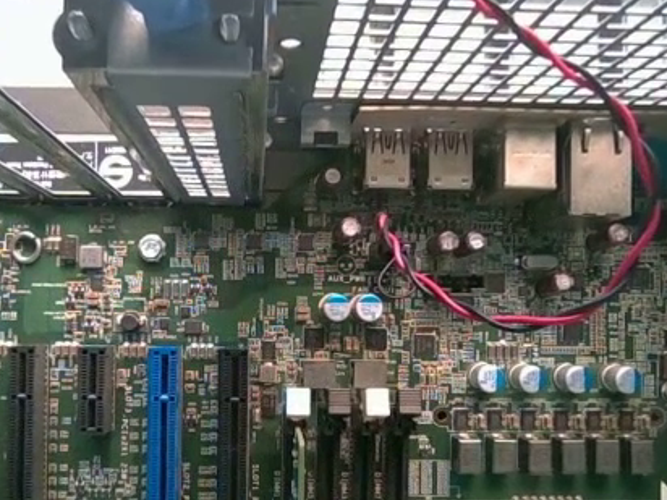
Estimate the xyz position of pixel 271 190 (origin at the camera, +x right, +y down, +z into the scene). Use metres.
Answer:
(-0.020, -0.018, 0.199)

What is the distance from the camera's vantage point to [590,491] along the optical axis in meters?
0.201

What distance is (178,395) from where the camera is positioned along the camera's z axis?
0.600 ft

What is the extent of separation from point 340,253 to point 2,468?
0.404 feet

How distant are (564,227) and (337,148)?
7.3 cm

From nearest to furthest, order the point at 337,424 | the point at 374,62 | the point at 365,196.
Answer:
the point at 374,62
the point at 337,424
the point at 365,196

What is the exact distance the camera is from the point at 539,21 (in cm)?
12.3

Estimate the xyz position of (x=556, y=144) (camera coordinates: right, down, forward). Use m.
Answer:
(0.061, -0.029, 0.185)

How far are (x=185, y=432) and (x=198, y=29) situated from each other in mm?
135

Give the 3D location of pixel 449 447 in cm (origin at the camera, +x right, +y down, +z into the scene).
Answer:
(3.5, 6.1, 19.7)

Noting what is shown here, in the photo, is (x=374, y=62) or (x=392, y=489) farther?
(x=392, y=489)

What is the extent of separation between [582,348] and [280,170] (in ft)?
0.358

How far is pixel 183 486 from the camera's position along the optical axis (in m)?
0.187

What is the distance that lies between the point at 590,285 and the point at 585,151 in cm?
4.9

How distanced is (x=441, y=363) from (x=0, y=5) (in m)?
0.155

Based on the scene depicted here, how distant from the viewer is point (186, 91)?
94mm

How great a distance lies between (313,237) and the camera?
199 mm

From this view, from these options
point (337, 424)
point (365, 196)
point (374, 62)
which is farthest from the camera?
point (365, 196)

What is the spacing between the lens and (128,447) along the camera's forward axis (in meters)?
0.186

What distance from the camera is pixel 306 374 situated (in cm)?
19.0

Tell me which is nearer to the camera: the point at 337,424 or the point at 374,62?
the point at 374,62

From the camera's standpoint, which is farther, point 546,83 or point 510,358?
point 510,358

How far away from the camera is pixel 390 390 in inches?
7.29
